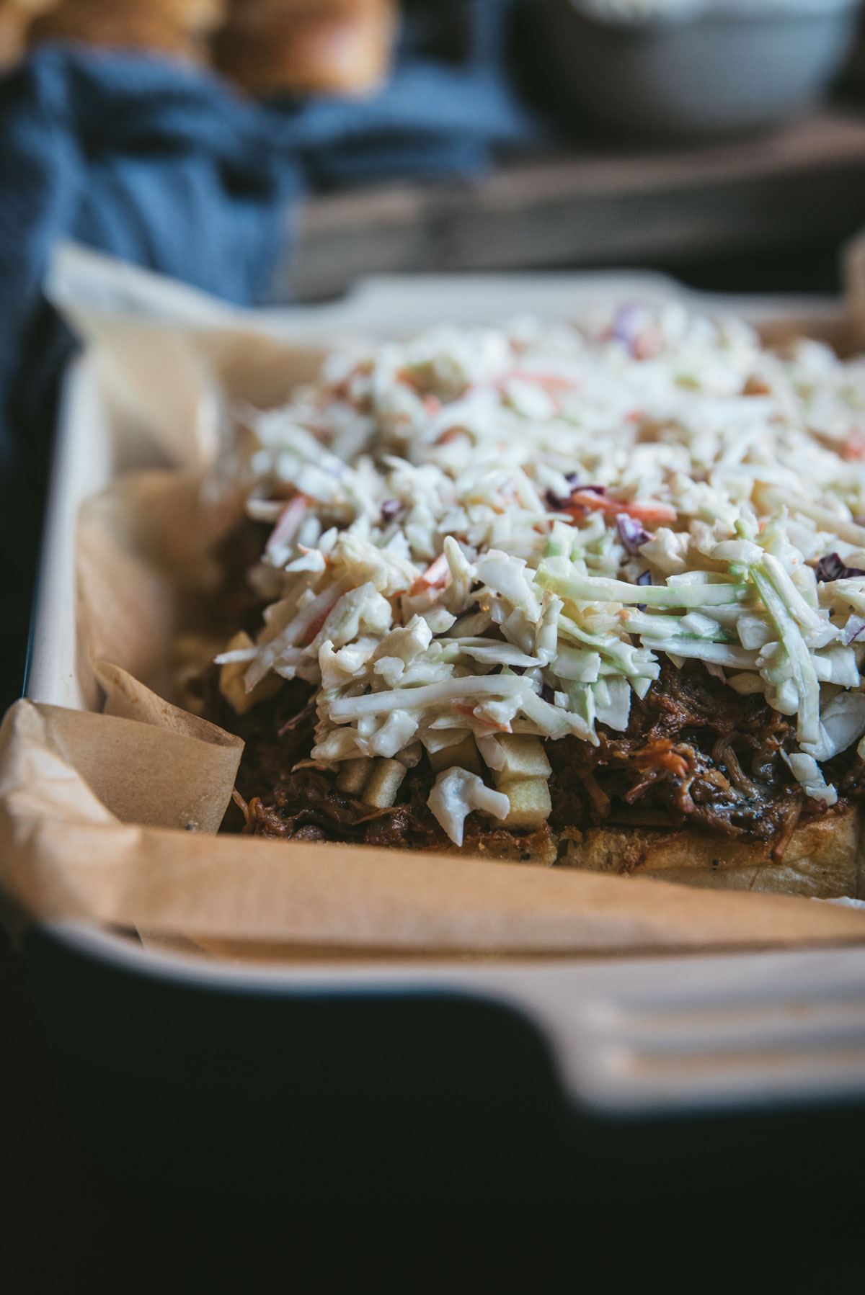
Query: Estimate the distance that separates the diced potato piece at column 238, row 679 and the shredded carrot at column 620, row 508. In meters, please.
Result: Roughly 0.09 m.
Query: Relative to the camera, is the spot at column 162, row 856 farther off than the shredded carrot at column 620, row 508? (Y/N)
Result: N.
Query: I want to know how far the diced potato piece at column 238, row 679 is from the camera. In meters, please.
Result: Roughly 0.34 m.
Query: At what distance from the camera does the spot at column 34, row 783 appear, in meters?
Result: Roughly 0.27 m.
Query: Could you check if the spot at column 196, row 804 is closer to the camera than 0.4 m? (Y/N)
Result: Y.
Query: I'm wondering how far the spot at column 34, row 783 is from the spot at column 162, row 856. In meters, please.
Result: Roughly 0.03 m.
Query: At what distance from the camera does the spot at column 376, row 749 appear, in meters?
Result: Roughly 0.30 m.
